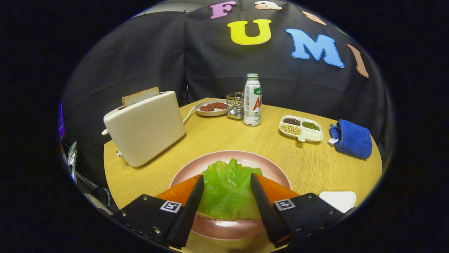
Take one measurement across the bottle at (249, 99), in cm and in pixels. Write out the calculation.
True span ≈ 6.0 cm
Edge pixels: (243, 99), (261, 99)
Span in the image = 261 − 243 = 18 px
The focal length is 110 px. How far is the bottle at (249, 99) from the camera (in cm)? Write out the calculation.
Distance from the camera = focal length × true span / span in the image = 110 × 6.0 / 18 = 36.7 cm
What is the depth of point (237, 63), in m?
0.592
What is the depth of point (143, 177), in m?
0.191
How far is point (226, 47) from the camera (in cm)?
55.6
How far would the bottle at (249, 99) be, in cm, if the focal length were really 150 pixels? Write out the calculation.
Distance from the camera = focal length × true span / span in the image = 150 × 6.0 / 18 = 50.0 cm
